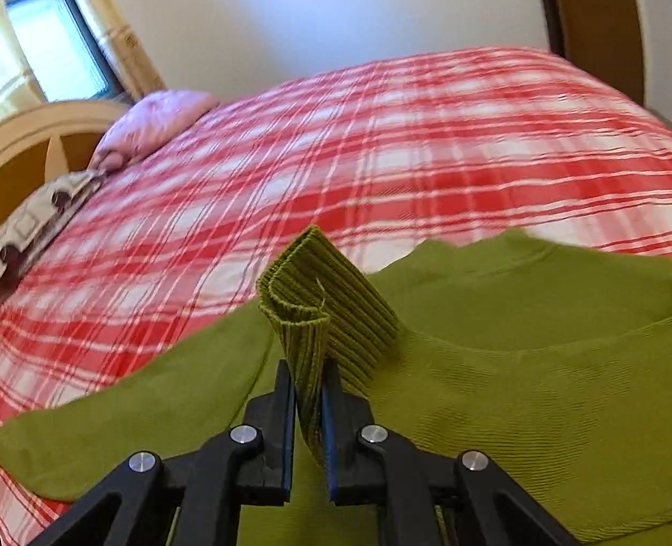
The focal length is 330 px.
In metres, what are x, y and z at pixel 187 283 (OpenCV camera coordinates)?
(-0.164, 0.011, 0.339)

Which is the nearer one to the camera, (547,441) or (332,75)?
(547,441)

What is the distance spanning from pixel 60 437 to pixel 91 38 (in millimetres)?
1981

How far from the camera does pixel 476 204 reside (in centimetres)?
29.2

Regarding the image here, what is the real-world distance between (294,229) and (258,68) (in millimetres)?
1988

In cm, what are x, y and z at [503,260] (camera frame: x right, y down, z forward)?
(12.6, -1.0, 22.6)

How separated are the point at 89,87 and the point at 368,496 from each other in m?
2.152

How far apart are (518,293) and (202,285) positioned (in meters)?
0.292

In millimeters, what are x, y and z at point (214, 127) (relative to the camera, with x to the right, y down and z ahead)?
(-365, -456, 902)

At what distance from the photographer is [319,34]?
162.3 cm

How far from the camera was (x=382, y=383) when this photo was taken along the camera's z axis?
179 mm

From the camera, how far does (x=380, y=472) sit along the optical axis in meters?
0.063

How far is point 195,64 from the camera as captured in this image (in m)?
1.745

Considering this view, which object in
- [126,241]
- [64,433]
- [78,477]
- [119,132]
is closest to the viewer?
[78,477]

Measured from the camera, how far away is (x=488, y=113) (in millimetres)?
435

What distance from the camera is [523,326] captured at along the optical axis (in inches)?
7.21

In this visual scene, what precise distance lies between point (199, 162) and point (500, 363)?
70.2cm

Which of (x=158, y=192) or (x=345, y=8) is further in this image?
(x=345, y=8)

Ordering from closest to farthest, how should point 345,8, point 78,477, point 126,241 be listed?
point 78,477 < point 126,241 < point 345,8

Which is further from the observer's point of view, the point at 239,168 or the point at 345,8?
the point at 345,8

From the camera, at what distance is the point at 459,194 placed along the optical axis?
1.010 feet

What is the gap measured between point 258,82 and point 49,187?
1.531m

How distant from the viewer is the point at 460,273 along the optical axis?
0.231 m
